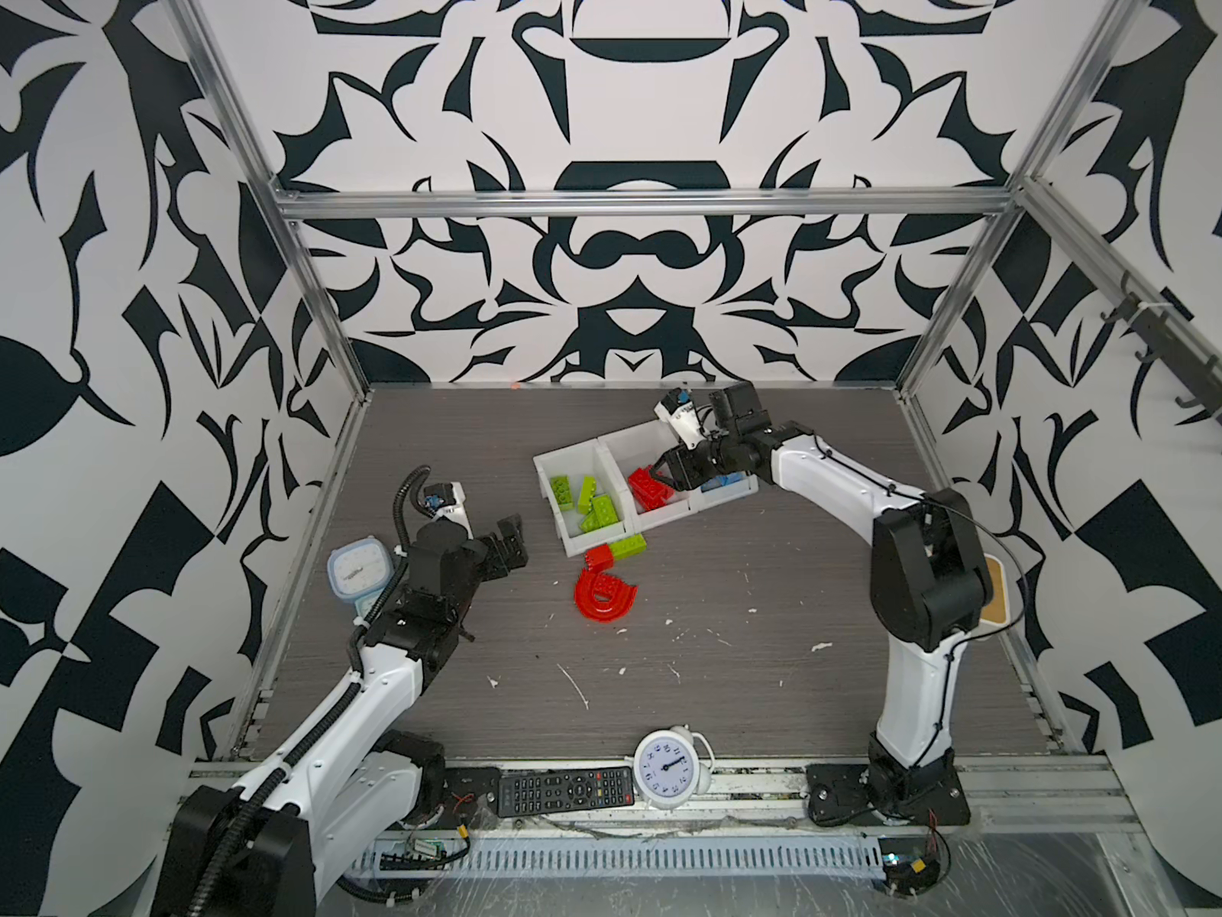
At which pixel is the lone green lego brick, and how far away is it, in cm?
(560, 484), 104.4 cm
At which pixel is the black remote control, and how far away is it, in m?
(519, 792), 0.742 m
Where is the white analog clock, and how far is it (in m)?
(672, 766), 0.757 m
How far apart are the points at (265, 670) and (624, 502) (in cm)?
62.4
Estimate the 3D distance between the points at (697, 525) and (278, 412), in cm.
75.2
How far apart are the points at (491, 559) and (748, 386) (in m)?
0.415
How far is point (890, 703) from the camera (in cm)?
64.5
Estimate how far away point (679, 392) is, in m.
0.871
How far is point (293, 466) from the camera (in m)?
1.031
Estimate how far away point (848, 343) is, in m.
1.212
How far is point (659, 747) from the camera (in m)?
0.773
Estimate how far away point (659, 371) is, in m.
1.263
